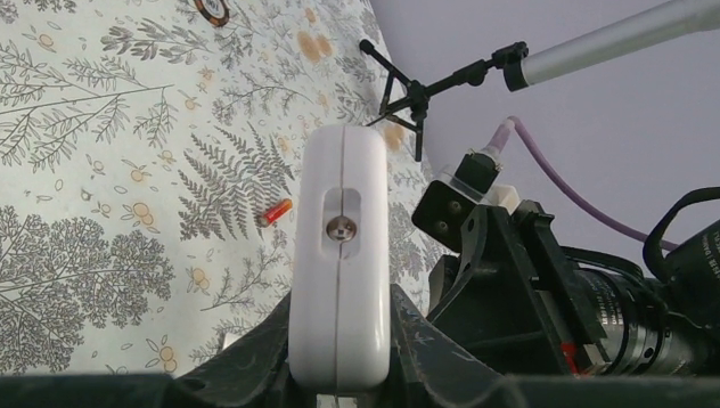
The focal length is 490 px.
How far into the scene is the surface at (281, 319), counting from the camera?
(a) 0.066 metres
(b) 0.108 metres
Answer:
b
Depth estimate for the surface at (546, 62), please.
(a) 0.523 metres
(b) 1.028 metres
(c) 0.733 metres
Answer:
a
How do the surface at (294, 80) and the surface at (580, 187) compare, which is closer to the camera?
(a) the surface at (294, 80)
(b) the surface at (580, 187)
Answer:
a
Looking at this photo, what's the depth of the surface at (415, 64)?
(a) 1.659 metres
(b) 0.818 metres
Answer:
b
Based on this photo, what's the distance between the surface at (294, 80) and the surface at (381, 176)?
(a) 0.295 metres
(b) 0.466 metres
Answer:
b
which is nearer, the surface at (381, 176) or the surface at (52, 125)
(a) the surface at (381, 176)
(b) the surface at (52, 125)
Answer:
a
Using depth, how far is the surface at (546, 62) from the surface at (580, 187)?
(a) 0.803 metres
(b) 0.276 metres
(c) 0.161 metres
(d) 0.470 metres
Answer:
b
